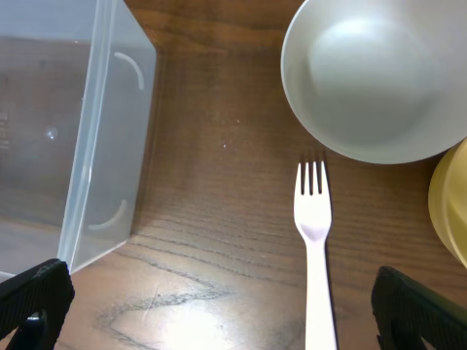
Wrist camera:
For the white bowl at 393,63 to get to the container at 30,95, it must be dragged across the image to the left.
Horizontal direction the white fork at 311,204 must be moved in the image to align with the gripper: left.
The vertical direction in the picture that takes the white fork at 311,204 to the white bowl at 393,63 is up.
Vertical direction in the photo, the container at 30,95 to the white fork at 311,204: down.
